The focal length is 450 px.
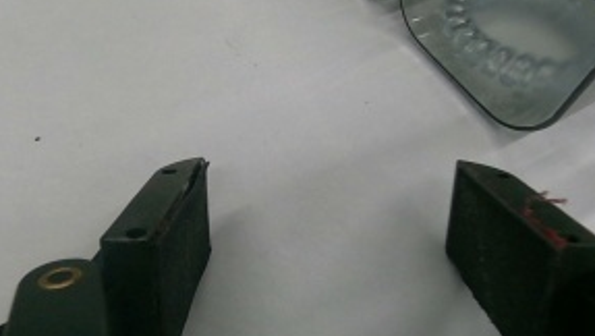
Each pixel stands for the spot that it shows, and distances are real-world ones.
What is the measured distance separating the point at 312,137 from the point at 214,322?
0.054 meters

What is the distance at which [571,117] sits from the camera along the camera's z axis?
129 mm

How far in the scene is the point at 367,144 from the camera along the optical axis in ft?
0.403

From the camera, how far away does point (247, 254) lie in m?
0.106

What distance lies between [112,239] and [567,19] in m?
0.095

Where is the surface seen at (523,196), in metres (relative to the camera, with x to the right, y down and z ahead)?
(0.038, 0.005, 0.076)

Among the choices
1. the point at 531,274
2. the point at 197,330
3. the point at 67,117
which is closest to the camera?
the point at 531,274

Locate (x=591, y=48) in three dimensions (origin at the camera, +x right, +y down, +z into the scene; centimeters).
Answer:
(5.8, -2.4, 9.0)

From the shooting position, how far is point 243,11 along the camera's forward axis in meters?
0.148

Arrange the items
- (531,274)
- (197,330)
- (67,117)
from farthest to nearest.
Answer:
(67,117) → (197,330) → (531,274)

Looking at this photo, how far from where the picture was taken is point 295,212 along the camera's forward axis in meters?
0.112

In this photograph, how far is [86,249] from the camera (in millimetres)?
105

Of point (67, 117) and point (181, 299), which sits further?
point (67, 117)

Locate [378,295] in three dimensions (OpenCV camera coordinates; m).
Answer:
(0.018, 0.029, 0.102)

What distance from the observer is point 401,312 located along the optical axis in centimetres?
10.0

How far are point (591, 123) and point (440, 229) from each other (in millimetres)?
58

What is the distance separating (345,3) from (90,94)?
86 mm

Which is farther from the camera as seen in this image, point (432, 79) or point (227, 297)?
point (432, 79)

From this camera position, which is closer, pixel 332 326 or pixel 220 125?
pixel 332 326

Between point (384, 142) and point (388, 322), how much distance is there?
48 millimetres

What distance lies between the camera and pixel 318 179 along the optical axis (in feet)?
0.384

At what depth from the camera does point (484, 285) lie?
0.270 feet

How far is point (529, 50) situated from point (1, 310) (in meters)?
0.133
